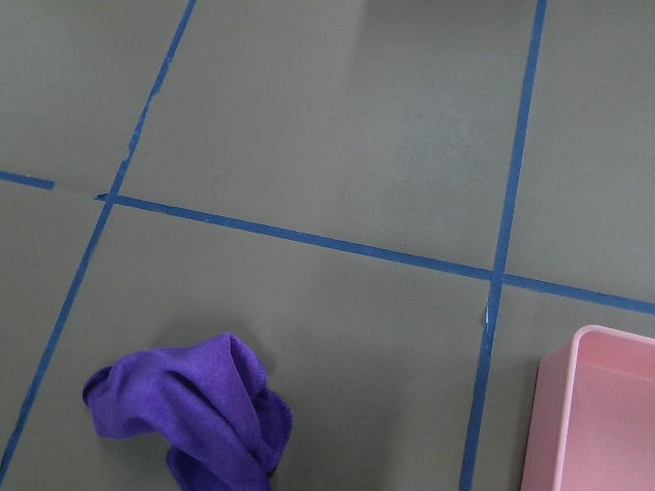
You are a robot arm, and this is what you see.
Point (x=3, y=200) or point (x=369, y=479): which one is nearer the camera? Point (x=369, y=479)
How far off is point (x=144, y=286) from whoever took this picture? 477 millimeters
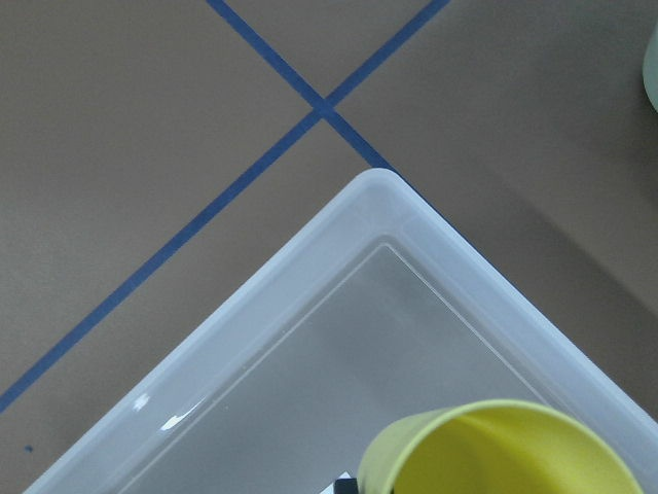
Point (x=36, y=26) or point (x=204, y=361): which one is nearer the camera? Point (x=204, y=361)
How far off is point (x=460, y=359) from whoever took this picture? 282 millimeters
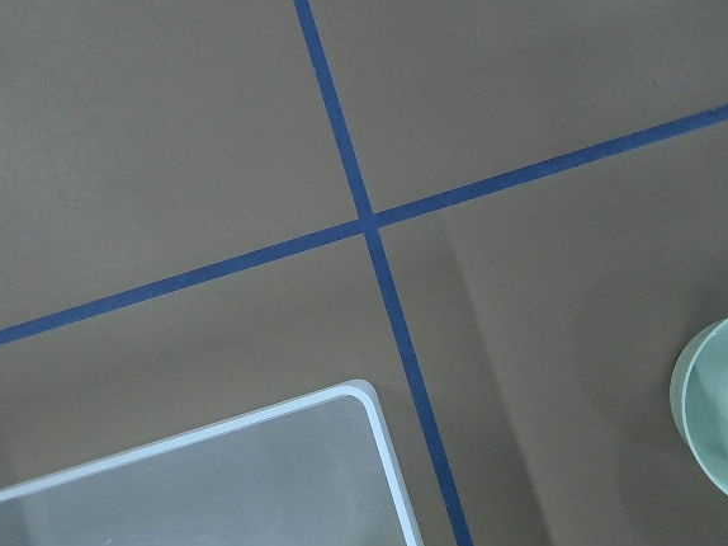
How far off is point (x=613, y=39) from whoever took this picture? 387 millimeters
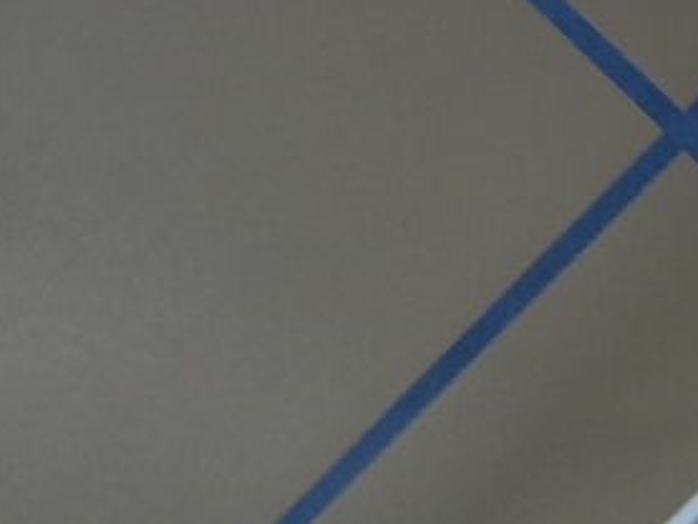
How far off is point (x=346, y=293) from whoever took this picture? 433 millimeters
